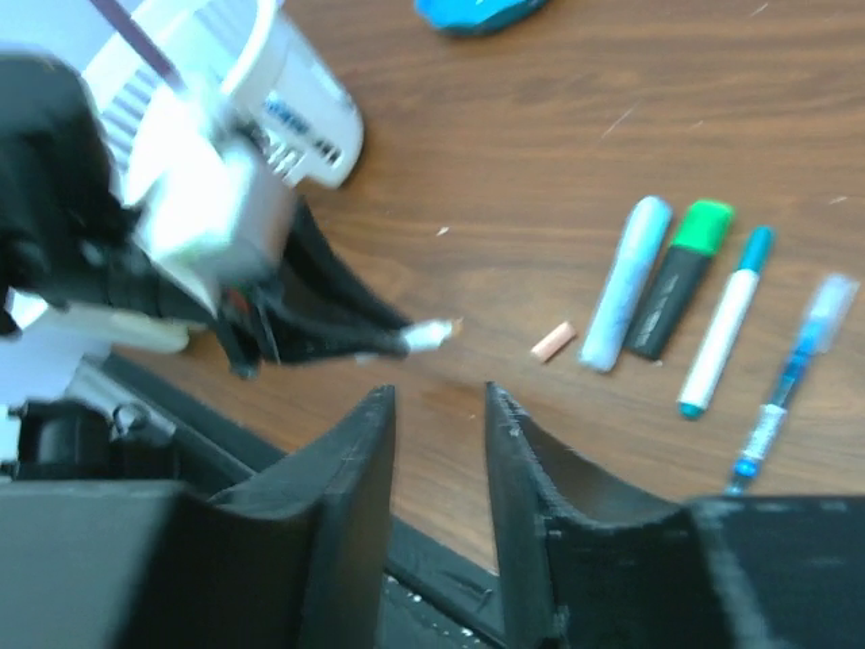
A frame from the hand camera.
(1) Reading the picture like a line of English text, which of the thin blue pen seen at <833, 298> or the green cap seen at <700, 233> would you reach first? Return JSON.
Solution: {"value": "the green cap"}
(2) To set a cup down as far from the thin blue pen seen at <833, 298> as possible, which side of the image should it go on, left or right? Return JSON.
Solution: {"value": "left"}
(3) Which side of the image, right or left, is nearer to the green cap seen at <700, 233>? Return JSON.
Solution: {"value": "right"}
